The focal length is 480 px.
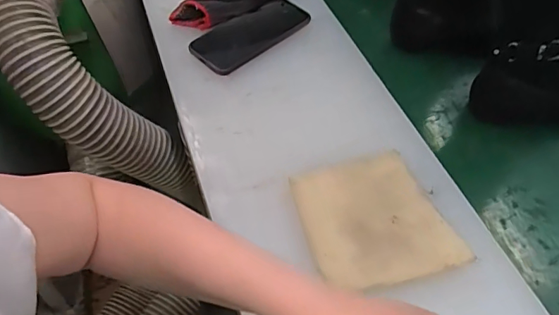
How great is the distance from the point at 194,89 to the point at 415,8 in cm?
31.5

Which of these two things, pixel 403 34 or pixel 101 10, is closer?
pixel 403 34

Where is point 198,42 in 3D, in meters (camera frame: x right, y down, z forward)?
(-0.108, -0.152, 0.633)

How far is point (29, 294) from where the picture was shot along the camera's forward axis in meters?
0.265

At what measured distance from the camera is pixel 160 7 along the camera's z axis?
721mm

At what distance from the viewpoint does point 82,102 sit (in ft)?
2.437

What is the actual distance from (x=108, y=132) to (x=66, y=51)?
0.474ft

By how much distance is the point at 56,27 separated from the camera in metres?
0.737

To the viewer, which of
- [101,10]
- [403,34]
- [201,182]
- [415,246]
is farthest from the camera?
[101,10]

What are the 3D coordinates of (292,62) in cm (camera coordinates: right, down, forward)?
(1.5, -11.9, 60.7)

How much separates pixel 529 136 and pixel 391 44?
8.82 inches

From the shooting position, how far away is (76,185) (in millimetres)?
352

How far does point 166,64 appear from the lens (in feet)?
2.077

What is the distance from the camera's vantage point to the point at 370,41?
0.725 meters

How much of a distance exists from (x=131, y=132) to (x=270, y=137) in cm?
37.9

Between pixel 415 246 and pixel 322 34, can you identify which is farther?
pixel 322 34

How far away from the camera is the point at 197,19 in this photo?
649 millimetres

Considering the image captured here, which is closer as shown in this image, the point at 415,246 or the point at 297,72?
the point at 415,246

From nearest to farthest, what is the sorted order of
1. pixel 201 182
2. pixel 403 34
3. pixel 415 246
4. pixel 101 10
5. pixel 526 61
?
1. pixel 415 246
2. pixel 201 182
3. pixel 526 61
4. pixel 403 34
5. pixel 101 10

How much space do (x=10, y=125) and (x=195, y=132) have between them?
0.564 m

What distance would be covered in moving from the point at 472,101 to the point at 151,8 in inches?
18.63

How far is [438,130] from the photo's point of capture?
612 mm

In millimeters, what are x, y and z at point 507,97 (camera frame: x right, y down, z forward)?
(274, -72, 600)
